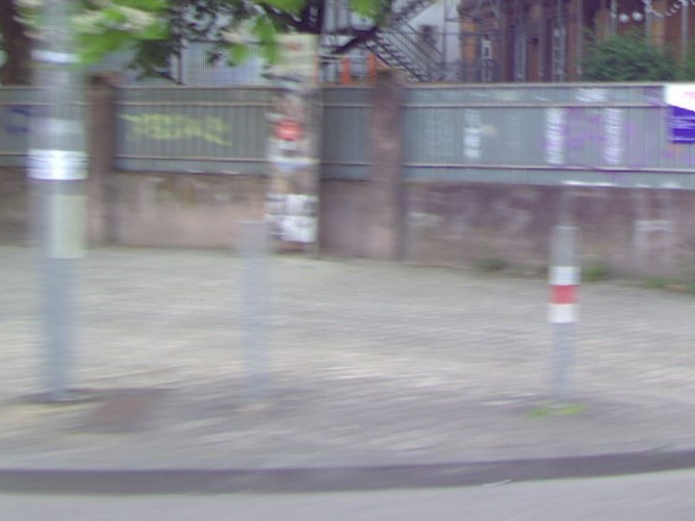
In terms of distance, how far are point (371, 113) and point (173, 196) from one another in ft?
8.71

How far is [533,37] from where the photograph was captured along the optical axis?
113ft

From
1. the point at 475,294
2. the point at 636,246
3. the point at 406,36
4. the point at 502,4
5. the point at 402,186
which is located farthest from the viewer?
the point at 406,36

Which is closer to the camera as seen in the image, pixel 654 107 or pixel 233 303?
pixel 233 303

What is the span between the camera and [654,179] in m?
9.14

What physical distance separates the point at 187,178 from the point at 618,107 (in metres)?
4.84

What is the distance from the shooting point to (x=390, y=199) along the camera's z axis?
10.3 metres

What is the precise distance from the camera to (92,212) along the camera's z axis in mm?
12141

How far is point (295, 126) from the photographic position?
10.5m

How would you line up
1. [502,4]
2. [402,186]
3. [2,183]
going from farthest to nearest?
[502,4] > [2,183] > [402,186]

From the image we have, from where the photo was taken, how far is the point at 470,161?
32.7 feet

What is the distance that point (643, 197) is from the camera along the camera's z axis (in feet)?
29.9

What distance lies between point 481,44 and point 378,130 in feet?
97.9

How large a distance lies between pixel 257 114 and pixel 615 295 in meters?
4.48

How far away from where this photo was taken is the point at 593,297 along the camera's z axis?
330 inches

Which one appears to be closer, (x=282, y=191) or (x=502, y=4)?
(x=282, y=191)

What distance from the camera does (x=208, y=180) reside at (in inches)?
450

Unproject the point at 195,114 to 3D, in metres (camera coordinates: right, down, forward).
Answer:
(-1.63, -1.54, 11.50)

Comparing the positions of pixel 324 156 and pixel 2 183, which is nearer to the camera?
pixel 324 156

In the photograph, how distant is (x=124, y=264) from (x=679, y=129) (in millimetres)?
5402

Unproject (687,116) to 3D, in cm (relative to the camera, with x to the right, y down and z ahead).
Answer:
(305, -122, 891)

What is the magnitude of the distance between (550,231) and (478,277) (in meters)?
0.88

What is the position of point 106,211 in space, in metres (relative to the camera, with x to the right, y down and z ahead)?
(-2.65, -0.55, 12.09)
